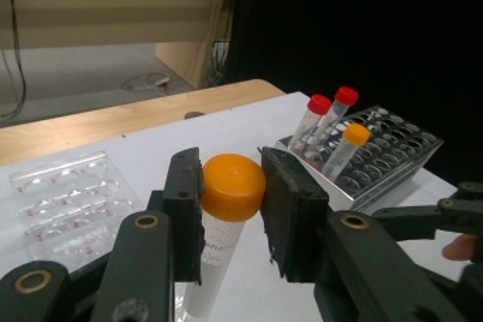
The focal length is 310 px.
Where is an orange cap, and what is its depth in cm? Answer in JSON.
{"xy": [233, 174], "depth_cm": 9.9}
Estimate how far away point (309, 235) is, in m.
0.079
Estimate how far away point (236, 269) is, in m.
0.295
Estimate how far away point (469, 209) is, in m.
0.182
